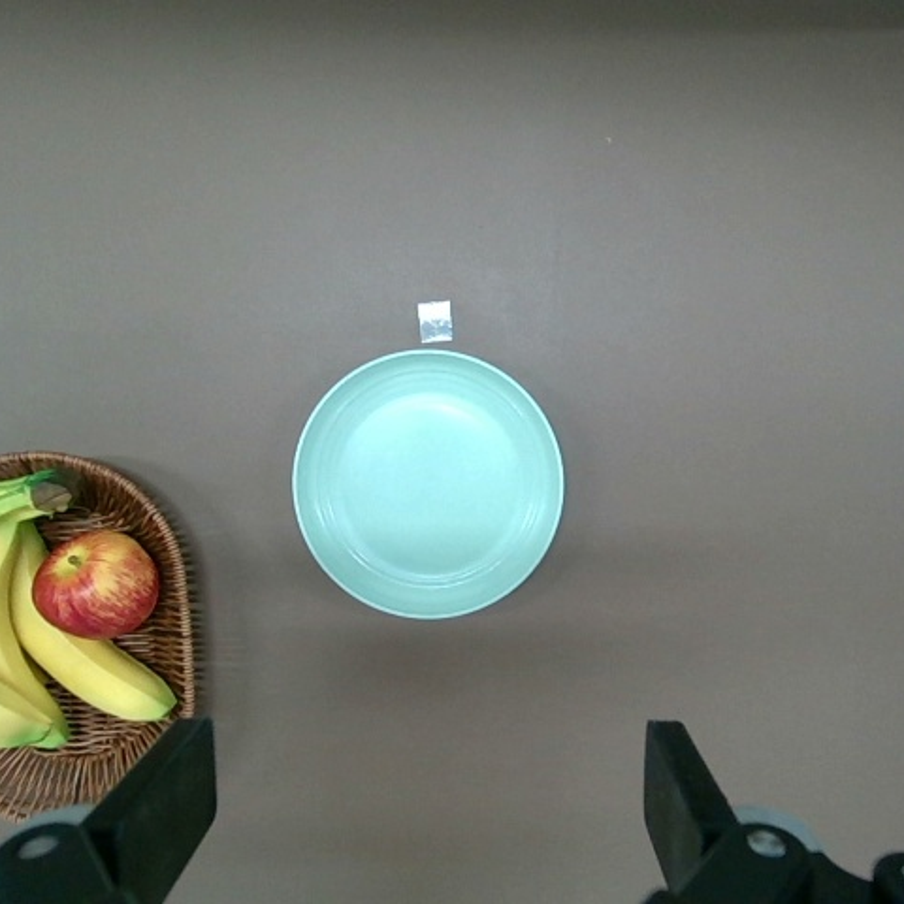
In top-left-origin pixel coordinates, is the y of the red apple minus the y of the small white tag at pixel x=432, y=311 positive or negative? positive
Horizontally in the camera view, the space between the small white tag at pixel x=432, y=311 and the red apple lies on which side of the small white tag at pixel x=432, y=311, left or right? left
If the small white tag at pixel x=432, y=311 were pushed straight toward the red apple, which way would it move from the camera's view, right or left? left
